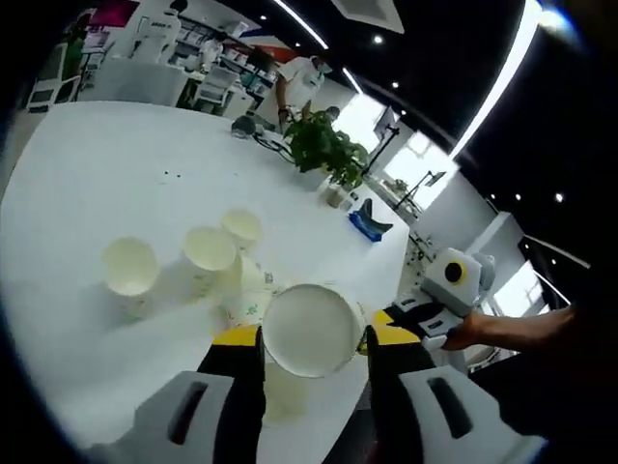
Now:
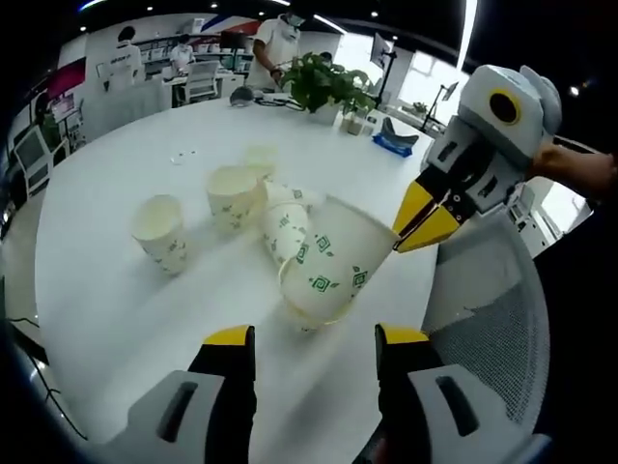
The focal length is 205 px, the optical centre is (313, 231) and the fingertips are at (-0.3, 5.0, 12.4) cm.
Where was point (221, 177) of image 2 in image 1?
[201, 238]
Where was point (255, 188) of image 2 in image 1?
[230, 265]
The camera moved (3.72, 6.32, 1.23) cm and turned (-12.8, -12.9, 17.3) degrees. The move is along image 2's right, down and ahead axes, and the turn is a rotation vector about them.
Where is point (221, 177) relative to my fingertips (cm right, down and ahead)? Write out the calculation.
Same point in image 1: (201, 238)
Lens distortion: too large to triangulate
Depth ≈ 24.7 cm
Right of the camera ≈ -12.2 cm
Down from the camera ≈ -7.2 cm
From the fingertips = (right, down, depth) - fingertips = (-12.2, -7.2, 24.7) - (-0.3, 5.0, 12.4) = (-11.9, -12.2, 12.3) cm
Between the fingers? no
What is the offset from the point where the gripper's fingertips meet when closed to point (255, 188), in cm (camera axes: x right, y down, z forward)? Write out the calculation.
Same point in image 1: (230, 265)
Lens distortion: too large to triangulate
Depth ≈ 25.2 cm
Right of the camera ≈ -7.5 cm
Down from the camera ≈ -5.6 cm
From the fingertips = (right, down, depth) - fingertips = (-7.5, -5.6, 25.2) - (-0.3, 5.0, 12.4) = (-7.2, -10.6, 12.8) cm
Between the fingers? no
